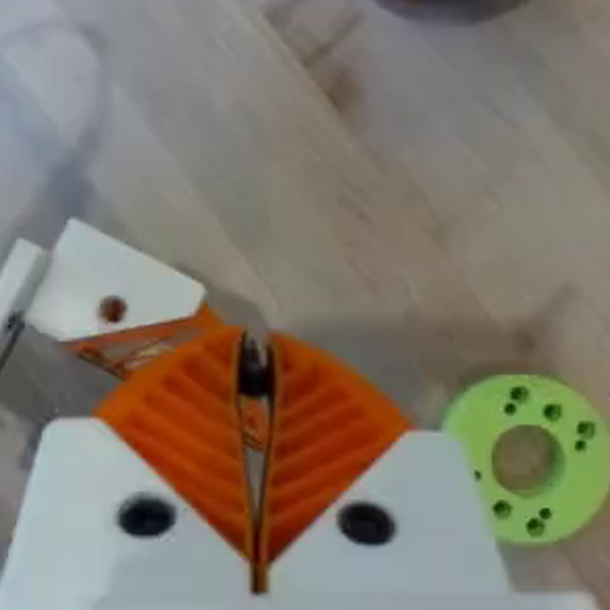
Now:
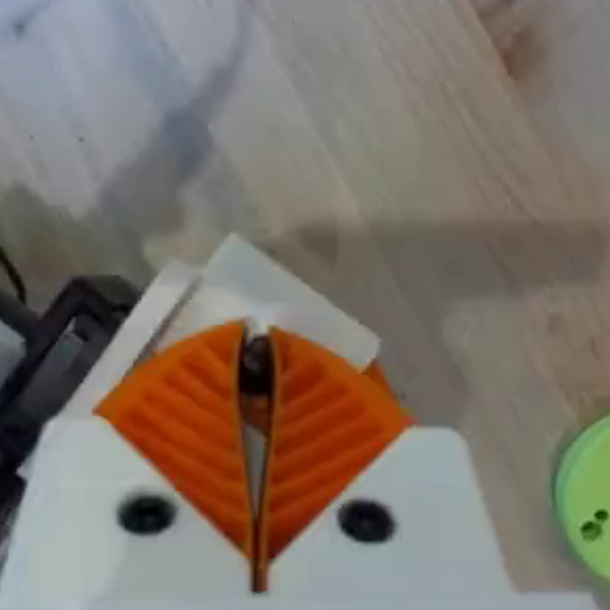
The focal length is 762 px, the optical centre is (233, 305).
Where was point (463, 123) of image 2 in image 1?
[304, 153]
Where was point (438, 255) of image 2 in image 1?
[300, 266]
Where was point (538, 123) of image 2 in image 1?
[366, 146]
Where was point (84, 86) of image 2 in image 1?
out of view
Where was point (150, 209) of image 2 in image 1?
hidden
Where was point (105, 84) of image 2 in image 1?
out of view
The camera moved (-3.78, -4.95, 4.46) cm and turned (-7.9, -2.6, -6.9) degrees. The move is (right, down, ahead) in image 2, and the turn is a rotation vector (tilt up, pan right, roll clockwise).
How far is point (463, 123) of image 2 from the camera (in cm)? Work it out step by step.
Same point in image 1: (304, 153)
Lens distortion: small
With the camera's turn undone = (304, 153) rotated by (7.9, 2.6, 6.9) degrees = (367, 51)
Disparity in x = 367 − 463 = -96 px
Pixels from centre = 367 − 233 = 134 px
Depth = (focal length × move right − pixels from centre × move ahead) / disparity = (762 × (-3.78) − 134 × 4.46) / (-96) = (-2880.36 − 597.64) / (-96) = -3478 / (-96) = 36.2 cm
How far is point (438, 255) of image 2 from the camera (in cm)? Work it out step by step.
Same point in image 1: (300, 266)
Lens distortion: small
With the camera's turn undone = (300, 266) rotated by (7.9, 2.6, 6.9) degrees = (347, 170)
Disparity in x = 347 − 438 = -91 px
Pixels from centre = 347 − 233 = 114 px
Depth = (focal length × move right − pixels from centre × move ahead) / disparity = (762 × (-3.78) − 114 × 4.46) / (-91) = (-2880.36 − 508.44) / (-91) = -3388.8 / (-91) = 37.2 cm
